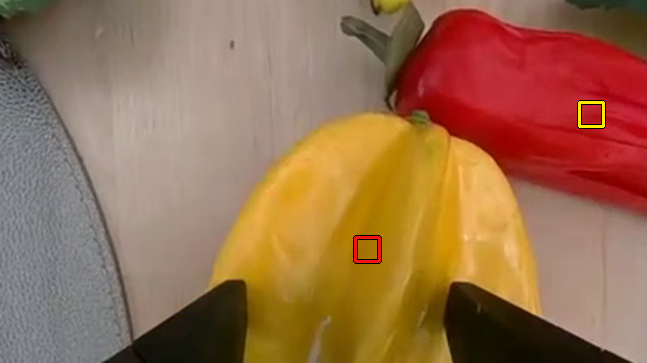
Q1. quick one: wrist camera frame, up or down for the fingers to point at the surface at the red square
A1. up

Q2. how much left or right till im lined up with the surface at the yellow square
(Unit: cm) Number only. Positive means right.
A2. +5.9

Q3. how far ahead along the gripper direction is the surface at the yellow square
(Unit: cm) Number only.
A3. 3.0

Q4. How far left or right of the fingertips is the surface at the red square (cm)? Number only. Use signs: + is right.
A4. +0.4

